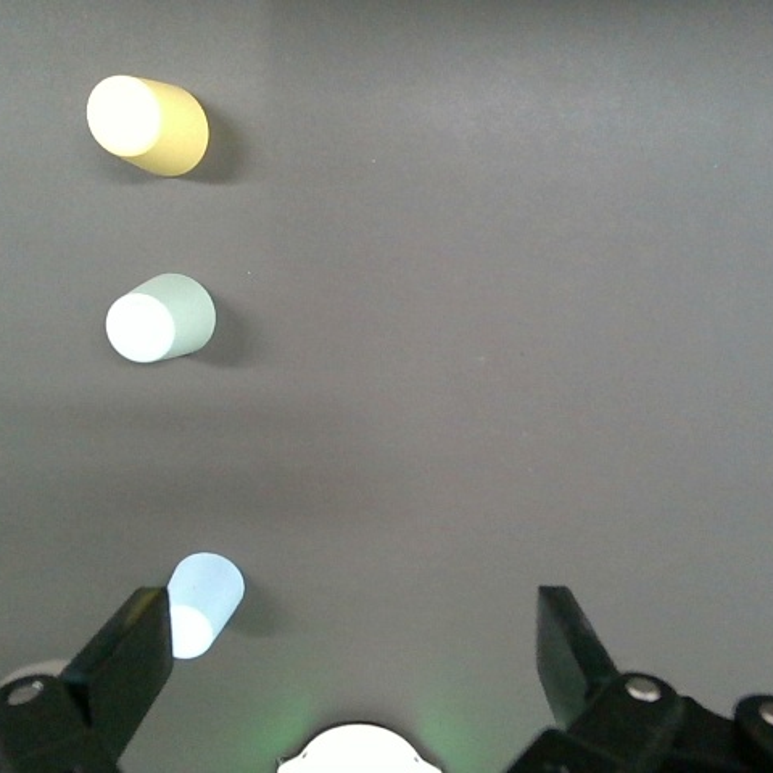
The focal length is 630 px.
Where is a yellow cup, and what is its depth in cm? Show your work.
Position in the image: (144, 119)
Edge pixels: (92, 93), (205, 150)
Size in pixels = √((205 − 92)² + (150 − 93)²) = 127 px
True size ≈ 9.9 cm
Distance = focal length × true size / size in pixels = 630 × 9.9 / 127 = 49.1 cm
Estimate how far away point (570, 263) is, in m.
0.559
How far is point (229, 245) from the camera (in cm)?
56.3
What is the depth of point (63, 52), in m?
0.523
